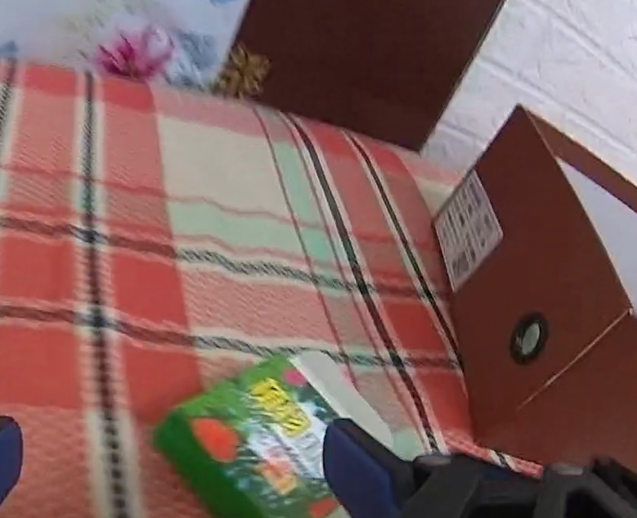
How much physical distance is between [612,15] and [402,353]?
1.499ft

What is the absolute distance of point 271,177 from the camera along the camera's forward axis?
1.178 feet

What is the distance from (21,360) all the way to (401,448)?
0.520ft

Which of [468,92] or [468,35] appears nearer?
[468,35]

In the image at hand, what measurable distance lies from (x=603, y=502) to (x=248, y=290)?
21.2 centimetres

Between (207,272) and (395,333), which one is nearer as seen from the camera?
(207,272)

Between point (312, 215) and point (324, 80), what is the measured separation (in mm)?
149

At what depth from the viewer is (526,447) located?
28.8cm

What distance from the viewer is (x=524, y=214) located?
318mm

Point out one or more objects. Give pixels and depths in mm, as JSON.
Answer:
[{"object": "small green printed box", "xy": [259, 455], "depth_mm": 188}, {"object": "open brown cardboard box", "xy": [597, 316], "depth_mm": 244}]

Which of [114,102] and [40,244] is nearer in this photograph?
[40,244]

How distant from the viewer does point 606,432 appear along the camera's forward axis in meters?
0.281

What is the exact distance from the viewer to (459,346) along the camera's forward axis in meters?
0.335

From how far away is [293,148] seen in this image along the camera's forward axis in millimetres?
398

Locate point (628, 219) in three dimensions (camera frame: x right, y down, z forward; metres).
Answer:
(0.231, -0.030, 0.409)

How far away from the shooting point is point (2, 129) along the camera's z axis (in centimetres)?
27.0

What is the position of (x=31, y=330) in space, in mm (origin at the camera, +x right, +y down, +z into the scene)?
(-100, 25, 197)

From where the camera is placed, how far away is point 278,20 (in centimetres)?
40.7
